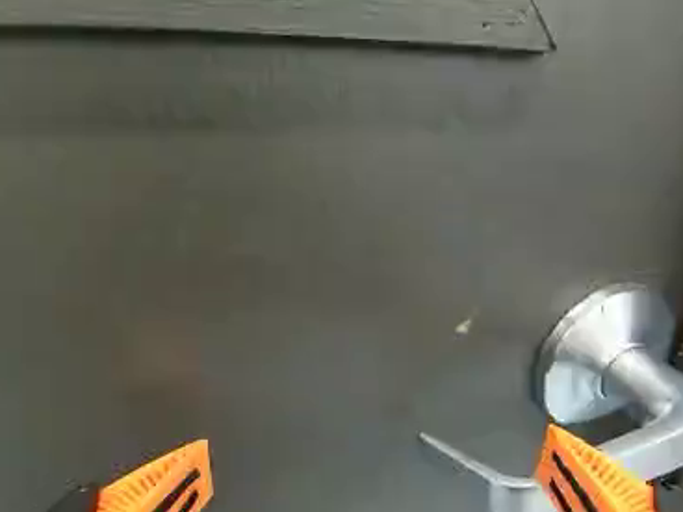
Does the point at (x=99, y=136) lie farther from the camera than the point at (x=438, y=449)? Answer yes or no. No.
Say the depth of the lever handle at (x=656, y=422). 0.18 m.
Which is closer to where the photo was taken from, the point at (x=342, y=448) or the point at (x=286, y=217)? The point at (x=286, y=217).
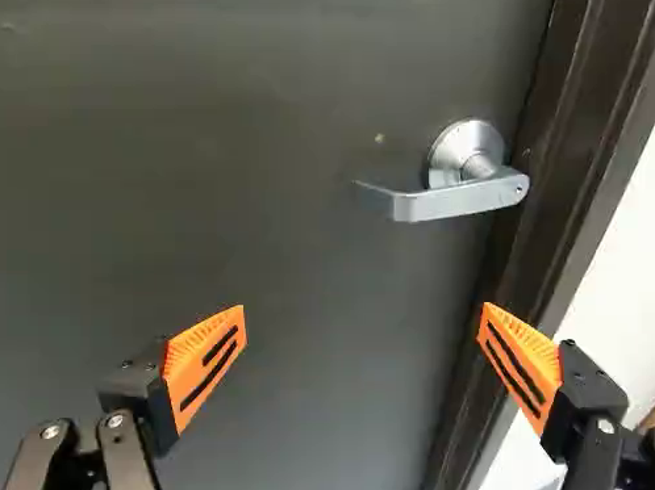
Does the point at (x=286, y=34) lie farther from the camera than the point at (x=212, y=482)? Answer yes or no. No.
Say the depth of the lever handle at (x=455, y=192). 0.23 m.
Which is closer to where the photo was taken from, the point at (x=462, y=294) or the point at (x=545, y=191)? The point at (x=545, y=191).
